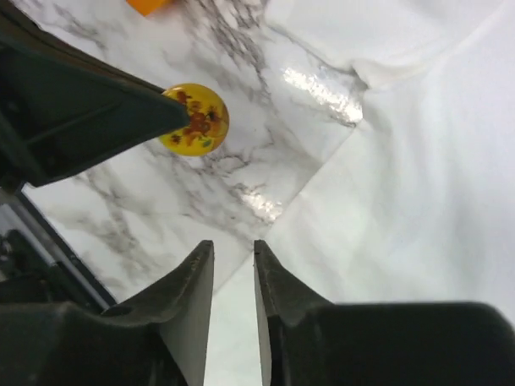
> In order to align with the little yellow tag, should the arm translate left or right?
(A) right
(B) left
(B) left
> Advance the TCP 4.6 cm along its approach direction: would it remain short of the little yellow tag?
(A) No
(B) Yes
(B) Yes
